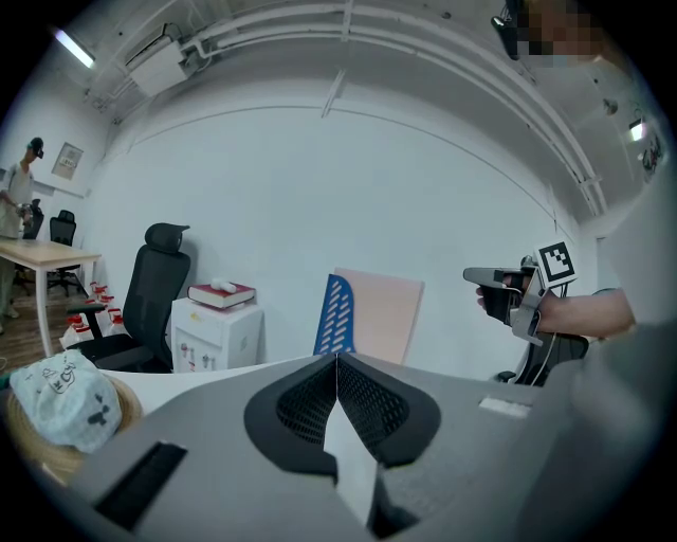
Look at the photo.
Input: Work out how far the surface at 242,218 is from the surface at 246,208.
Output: About 6.5 centimeters, straight-line.
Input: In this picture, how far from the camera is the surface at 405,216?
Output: About 80.6 centimeters from the camera.
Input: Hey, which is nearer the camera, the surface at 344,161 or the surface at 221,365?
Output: It's the surface at 221,365.
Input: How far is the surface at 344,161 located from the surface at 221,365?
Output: My estimate is 115.2 centimeters.
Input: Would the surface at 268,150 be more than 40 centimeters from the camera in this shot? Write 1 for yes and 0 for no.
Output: 1
